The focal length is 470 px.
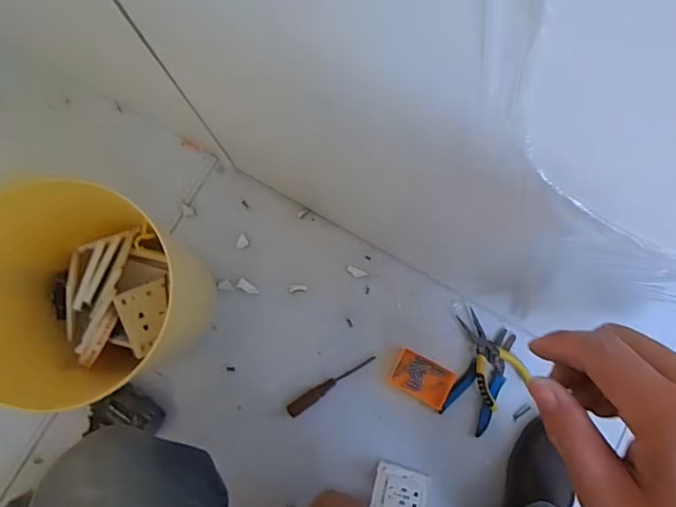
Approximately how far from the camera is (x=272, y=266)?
0.76 metres

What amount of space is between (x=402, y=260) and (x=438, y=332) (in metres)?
0.13

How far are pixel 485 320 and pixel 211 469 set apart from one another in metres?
0.45

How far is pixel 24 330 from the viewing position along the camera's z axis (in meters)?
0.55

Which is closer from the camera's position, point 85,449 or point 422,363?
point 85,449

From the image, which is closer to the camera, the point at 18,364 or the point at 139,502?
the point at 139,502

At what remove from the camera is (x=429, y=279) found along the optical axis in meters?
0.74

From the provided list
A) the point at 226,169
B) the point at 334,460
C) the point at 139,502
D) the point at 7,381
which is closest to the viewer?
the point at 139,502

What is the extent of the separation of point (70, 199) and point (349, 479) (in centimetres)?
53.7

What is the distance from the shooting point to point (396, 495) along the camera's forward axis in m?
0.68

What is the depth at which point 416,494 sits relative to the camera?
0.68 metres

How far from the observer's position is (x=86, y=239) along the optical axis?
64.5 cm

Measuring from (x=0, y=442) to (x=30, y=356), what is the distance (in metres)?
0.62

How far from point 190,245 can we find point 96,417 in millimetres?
275

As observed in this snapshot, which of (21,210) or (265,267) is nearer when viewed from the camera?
(21,210)

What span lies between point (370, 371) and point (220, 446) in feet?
0.81

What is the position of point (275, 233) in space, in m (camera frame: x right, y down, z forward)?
(-0.098, -0.032, 0.763)

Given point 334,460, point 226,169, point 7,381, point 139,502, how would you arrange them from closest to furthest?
point 139,502 < point 7,381 < point 334,460 < point 226,169

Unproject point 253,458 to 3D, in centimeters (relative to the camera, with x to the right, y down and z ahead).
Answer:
(-12.4, 30.4, 70.6)

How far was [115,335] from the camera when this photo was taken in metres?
0.62

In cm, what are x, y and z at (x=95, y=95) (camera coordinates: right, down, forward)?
(-39.3, -25.8, 79.9)

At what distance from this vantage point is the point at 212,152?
2.556 feet

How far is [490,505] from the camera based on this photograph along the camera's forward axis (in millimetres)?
684
